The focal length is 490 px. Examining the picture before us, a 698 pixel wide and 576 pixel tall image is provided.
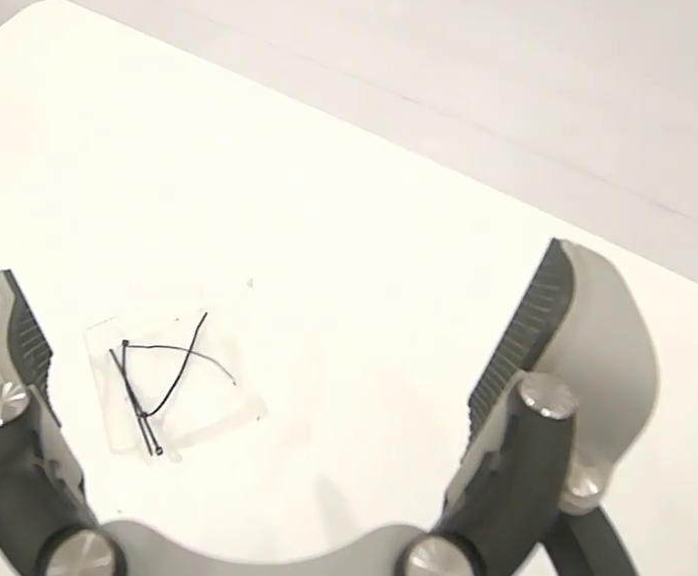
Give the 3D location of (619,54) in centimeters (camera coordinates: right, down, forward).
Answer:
(75.8, -65.1, 143.5)

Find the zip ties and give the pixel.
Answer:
[158,380]

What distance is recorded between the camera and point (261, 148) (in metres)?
0.447

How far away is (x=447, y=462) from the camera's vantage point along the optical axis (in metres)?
0.337

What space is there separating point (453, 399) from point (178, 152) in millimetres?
323

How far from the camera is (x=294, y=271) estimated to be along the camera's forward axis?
0.393 m

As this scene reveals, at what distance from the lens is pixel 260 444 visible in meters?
0.337

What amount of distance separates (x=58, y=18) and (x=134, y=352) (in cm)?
49.2

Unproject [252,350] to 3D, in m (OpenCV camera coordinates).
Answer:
(-0.068, 0.049, 0.365)

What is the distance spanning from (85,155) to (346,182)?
0.267 metres

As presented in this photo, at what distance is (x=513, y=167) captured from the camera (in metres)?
1.280

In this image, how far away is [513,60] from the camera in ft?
4.715

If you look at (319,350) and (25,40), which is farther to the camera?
(25,40)

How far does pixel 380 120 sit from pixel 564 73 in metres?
0.509

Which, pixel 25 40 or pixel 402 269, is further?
pixel 25 40

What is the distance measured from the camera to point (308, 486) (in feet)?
1.075

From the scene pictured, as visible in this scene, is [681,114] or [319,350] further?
[681,114]

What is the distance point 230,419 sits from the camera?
343 millimetres
